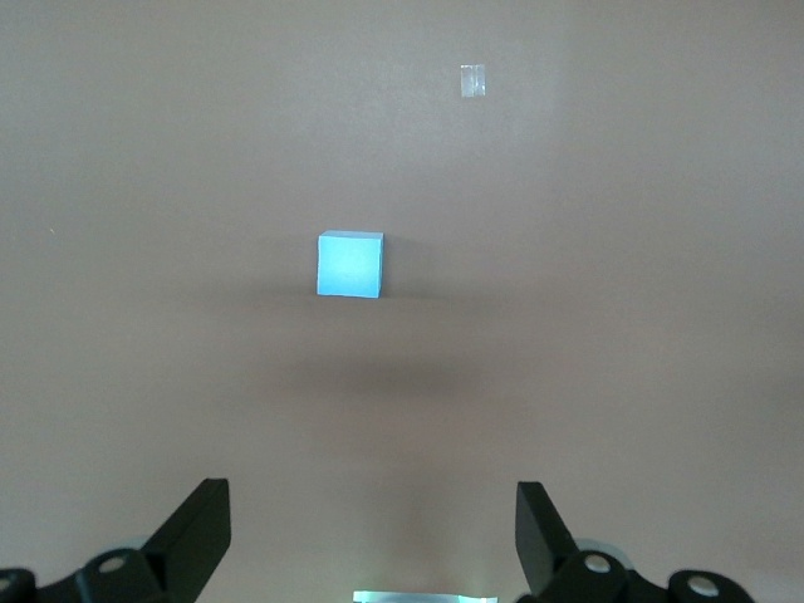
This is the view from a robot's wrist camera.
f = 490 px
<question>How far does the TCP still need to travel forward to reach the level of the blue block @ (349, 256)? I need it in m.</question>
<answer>0.339</answer>
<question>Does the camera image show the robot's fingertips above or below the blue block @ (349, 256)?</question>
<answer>below</answer>
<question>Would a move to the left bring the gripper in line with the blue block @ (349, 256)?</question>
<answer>yes</answer>
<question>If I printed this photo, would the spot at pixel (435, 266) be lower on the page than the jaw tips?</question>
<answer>no</answer>
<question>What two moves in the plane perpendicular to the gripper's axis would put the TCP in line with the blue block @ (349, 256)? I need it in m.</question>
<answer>0.047 left, then 0.084 up</answer>
